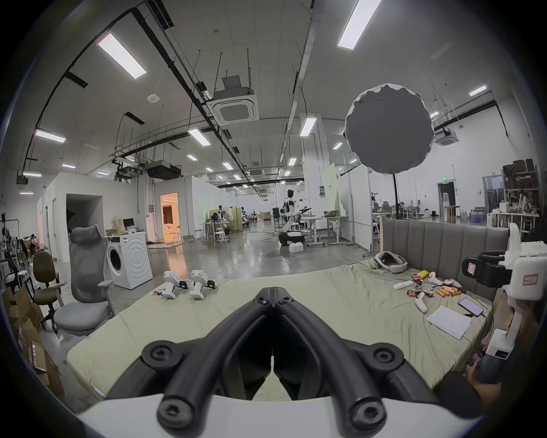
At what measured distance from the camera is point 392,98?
0.769 meters

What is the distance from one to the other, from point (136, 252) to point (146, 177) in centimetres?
560.3

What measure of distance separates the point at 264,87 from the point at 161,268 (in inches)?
236.73

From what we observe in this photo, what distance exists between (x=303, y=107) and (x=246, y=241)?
550.0cm

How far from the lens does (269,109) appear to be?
17.821 feet

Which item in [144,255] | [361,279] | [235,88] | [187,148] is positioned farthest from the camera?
[187,148]

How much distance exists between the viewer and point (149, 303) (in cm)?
75.3

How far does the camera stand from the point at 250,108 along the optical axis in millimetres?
2929

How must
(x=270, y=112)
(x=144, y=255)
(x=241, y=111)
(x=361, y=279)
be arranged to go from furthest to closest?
(x=270, y=112)
(x=241, y=111)
(x=144, y=255)
(x=361, y=279)

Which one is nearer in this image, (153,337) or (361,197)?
(153,337)

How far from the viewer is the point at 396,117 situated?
0.860 m

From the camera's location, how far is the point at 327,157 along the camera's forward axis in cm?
601.4

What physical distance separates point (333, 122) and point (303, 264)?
6543 millimetres

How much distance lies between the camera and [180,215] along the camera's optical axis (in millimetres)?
6467

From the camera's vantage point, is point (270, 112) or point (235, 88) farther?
point (270, 112)

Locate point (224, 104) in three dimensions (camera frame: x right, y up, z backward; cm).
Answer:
(-99.2, 232.4, -264.1)

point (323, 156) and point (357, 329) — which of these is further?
point (323, 156)

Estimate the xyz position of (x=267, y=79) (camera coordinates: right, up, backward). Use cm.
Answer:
(-18.3, 439.0, -381.3)

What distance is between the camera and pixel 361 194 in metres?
2.975

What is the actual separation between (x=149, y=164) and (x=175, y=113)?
227.8 centimetres

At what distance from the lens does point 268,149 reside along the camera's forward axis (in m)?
7.939

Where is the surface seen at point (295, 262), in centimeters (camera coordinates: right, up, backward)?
(42.0, -80.6, -295.8)

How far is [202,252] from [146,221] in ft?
12.298
